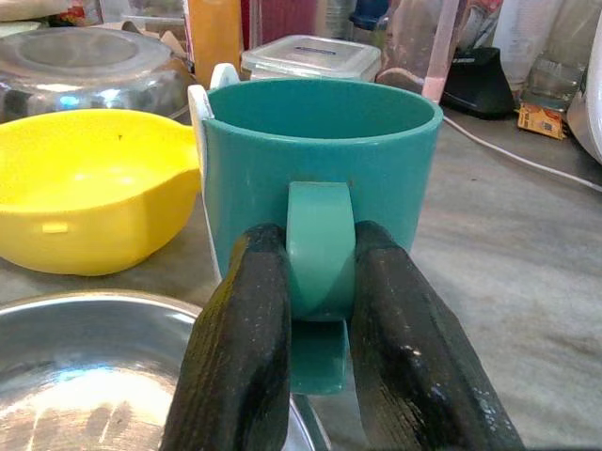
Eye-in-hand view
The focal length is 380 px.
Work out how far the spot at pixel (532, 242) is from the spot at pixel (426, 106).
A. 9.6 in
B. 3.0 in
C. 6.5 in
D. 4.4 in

C.

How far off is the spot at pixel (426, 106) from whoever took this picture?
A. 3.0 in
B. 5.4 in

B.

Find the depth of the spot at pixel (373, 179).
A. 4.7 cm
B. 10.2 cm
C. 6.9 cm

B.

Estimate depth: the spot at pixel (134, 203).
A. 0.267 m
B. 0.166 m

B.

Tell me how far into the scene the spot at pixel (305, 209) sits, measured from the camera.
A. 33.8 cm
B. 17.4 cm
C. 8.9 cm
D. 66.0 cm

C.

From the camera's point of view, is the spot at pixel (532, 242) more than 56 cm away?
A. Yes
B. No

B.

